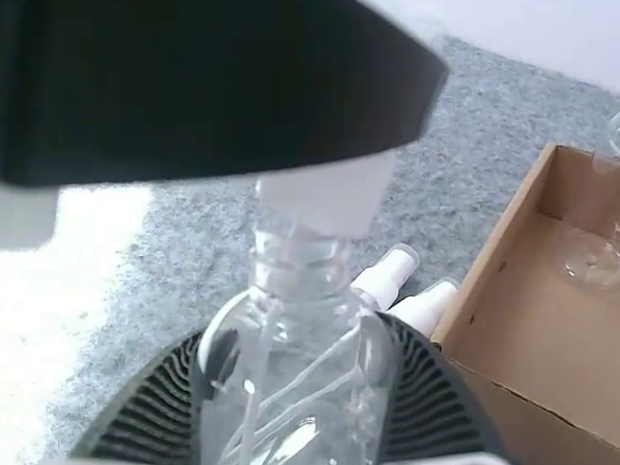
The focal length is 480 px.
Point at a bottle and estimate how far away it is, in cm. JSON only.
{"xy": [297, 359], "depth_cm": 10.9}
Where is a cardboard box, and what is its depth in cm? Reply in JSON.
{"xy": [556, 355], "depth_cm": 24.2}
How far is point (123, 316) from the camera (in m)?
0.260
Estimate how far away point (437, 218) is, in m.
0.311
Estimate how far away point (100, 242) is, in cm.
29.6
